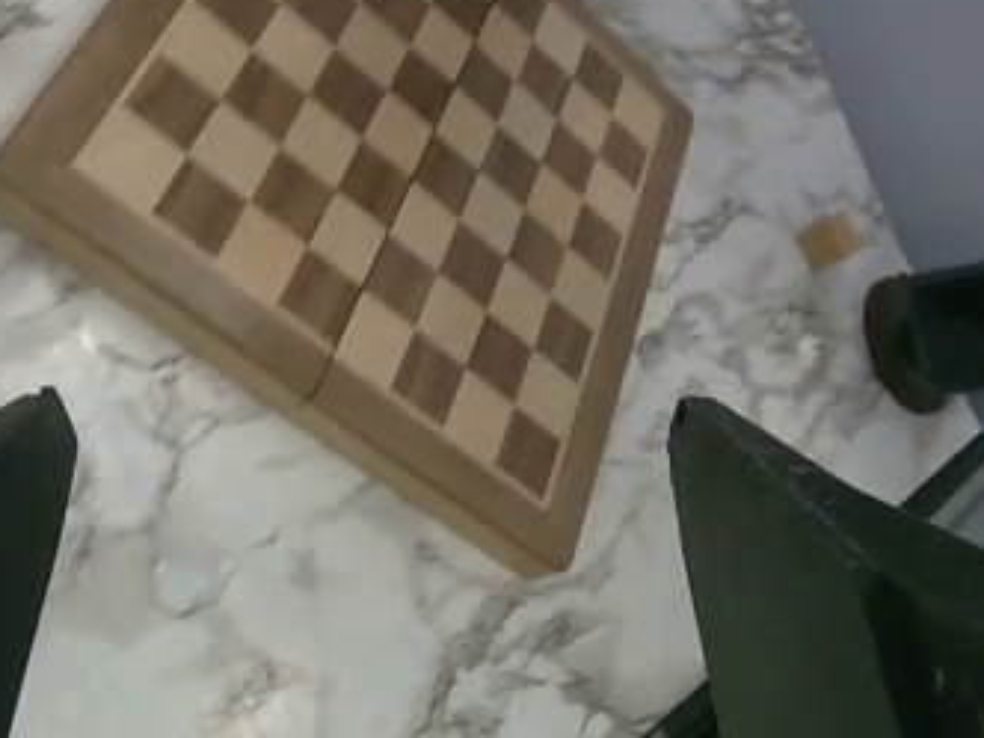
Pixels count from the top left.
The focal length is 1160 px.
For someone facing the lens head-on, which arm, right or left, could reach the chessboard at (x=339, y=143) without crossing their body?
right
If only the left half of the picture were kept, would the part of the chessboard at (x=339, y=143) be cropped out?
no
